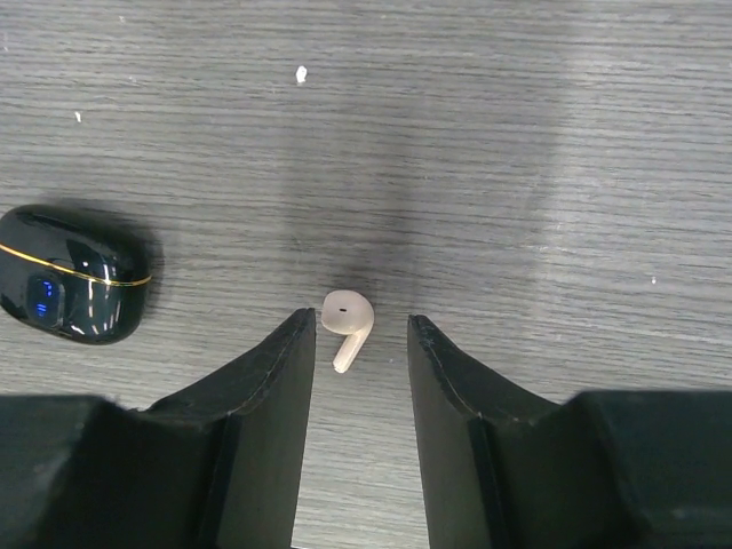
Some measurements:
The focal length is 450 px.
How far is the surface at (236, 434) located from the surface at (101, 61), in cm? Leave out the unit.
14.3

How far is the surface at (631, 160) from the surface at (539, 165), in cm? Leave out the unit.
2.8

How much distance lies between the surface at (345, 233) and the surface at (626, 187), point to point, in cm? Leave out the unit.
9.1

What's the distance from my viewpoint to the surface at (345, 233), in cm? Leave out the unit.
15.4

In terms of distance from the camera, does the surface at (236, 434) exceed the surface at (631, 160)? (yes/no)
no

